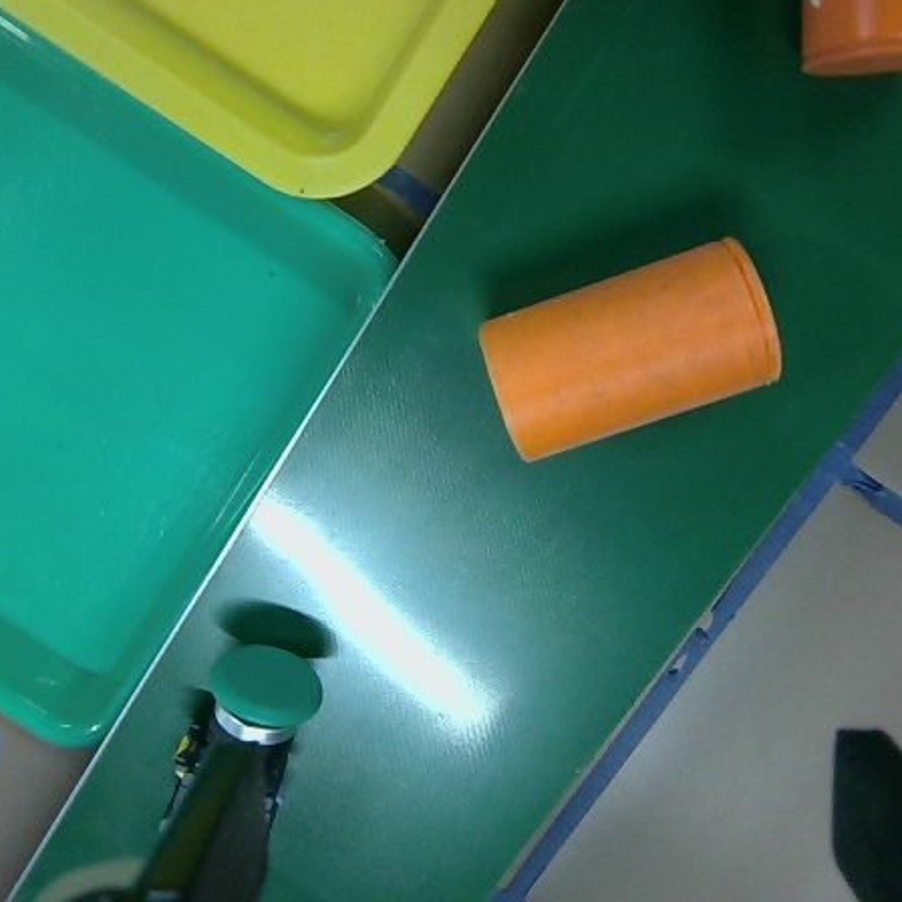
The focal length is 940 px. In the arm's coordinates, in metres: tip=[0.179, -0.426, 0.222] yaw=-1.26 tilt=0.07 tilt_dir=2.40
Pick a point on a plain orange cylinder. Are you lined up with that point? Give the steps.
Plain orange cylinder: pixel (641, 347)
Where the gripper would land: (538, 520)
Gap right in the picture ≈ 0.028 m
Gap up in the picture ≈ 0.061 m
Picture right, in the arm's axes = (cos(yaw), sin(yaw)) = (cos(-1.26), sin(-1.26)) = (0.306, -0.952)
Picture up, in the arm's axes = (-sin(yaw), cos(yaw)) = (0.952, 0.306)
Move = gap right × picture right + gap up × picture up = 0.028 × (0.306, -0.952) + 0.061 × (0.952, 0.306) = (0.067, -0.008) m
Goal = tip + move = (0.179, -0.426) + (0.067, -0.008) = (0.246, -0.434) m
Distance to move = √(0.067² + (-0.008)²) = 0.067 m
Lined up (within 0.02 m)? 0.067 ≥ 0.02, so no
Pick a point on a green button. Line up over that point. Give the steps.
Green button: pixel (264, 685)
Where the gripper would land: (538, 520)
Gap right in the picture ≈ -0.094 m
Gap up in the picture ≈ -0.055 m
Picture right, in the arm's axes = (cos(yaw), sin(yaw)) = (cos(-1.26), sin(-1.26)) = (0.306, -0.952)
Picture up, in the arm's axes = (-sin(yaw), cos(yaw)) = (0.952, 0.306)
Move = gap right × picture right + gap up × picture up = -0.094 × (0.306, -0.952) + (-0.055) × (0.952, 0.306) = (-0.081, 0.073) m
Goal = tip + move = (0.179, -0.426) + (-0.081, 0.073) = (0.098, -0.353) m
Distance to move = √((-0.081)² + 0.073²) = 0.109 m
Already lined up (within 0.02 m)? 0.109 ≥ 0.02, so no
